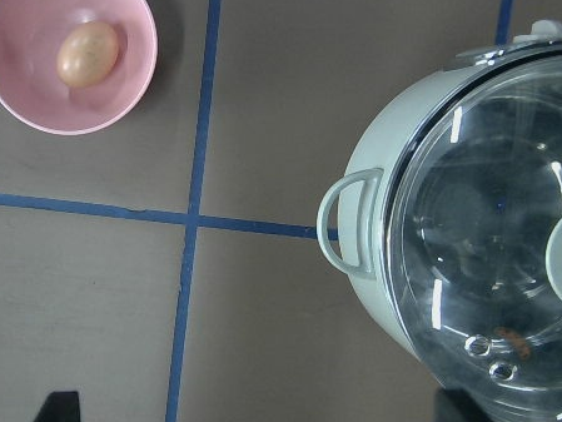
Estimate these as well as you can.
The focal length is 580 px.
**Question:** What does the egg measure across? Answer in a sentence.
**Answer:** For the egg, the width is 4.4 cm.

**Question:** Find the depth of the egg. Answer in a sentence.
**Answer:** The egg is at a depth of 45.8 cm.

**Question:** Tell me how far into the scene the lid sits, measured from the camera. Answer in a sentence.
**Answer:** From the viewpoint of this photo, the lid is 44.5 cm away.

